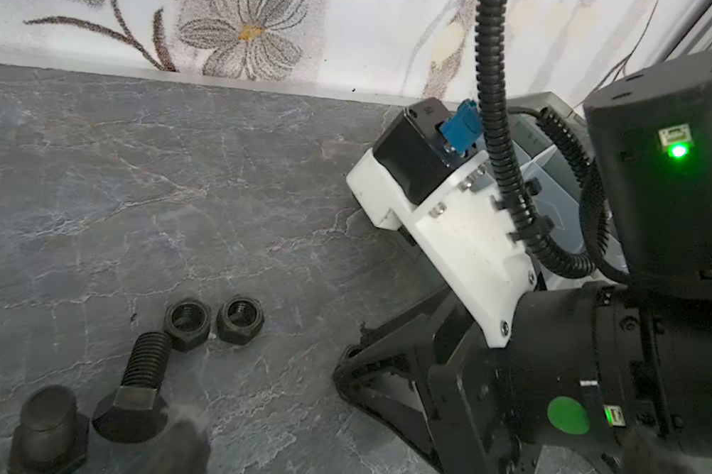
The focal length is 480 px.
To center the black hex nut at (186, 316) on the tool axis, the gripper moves 4 inches left and 3 inches down.
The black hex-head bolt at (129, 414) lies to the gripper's left.
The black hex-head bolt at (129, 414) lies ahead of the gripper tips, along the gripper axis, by 3 inches.
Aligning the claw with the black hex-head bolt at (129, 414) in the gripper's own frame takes 4 inches left and 3 inches down.
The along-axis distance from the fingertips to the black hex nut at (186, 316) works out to 5 inches.
